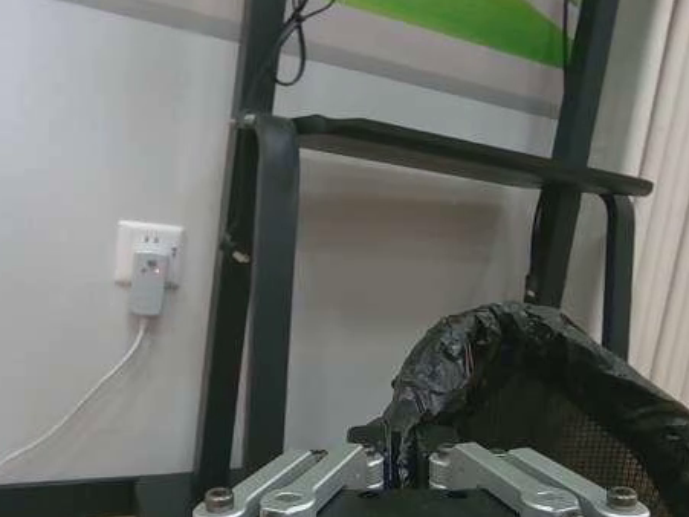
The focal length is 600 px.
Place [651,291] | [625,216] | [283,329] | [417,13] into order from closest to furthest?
[283,329], [625,216], [417,13], [651,291]

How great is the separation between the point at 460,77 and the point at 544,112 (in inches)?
7.16

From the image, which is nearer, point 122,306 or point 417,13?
point 122,306

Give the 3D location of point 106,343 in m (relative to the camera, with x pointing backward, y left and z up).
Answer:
(-0.835, 0.328, -0.118)

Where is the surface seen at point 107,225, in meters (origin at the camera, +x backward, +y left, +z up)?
(-0.814, 0.314, 0.043)

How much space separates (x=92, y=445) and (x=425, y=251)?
1.926 ft

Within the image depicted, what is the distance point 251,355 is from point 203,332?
295 millimetres

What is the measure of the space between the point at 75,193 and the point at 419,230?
0.512 metres

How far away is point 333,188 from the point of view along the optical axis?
925 millimetres

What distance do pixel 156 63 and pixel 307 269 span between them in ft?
1.154

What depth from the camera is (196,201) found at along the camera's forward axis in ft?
2.799

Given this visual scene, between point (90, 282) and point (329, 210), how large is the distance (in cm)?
35.2

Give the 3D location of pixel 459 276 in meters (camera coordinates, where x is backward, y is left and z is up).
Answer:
(-1.038, -0.199, -0.031)

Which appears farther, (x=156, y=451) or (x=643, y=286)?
(x=643, y=286)

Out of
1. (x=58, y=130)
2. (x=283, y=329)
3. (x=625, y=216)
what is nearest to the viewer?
(x=283, y=329)

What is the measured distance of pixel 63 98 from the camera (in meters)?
0.773

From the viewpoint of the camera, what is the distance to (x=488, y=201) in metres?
1.038

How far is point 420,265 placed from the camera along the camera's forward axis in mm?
1006

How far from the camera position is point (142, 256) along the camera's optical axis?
0.814m

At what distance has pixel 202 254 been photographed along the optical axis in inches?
34.12

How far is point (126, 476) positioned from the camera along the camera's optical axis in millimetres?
873

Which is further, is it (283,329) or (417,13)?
(417,13)

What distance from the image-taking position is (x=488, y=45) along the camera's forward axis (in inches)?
38.91
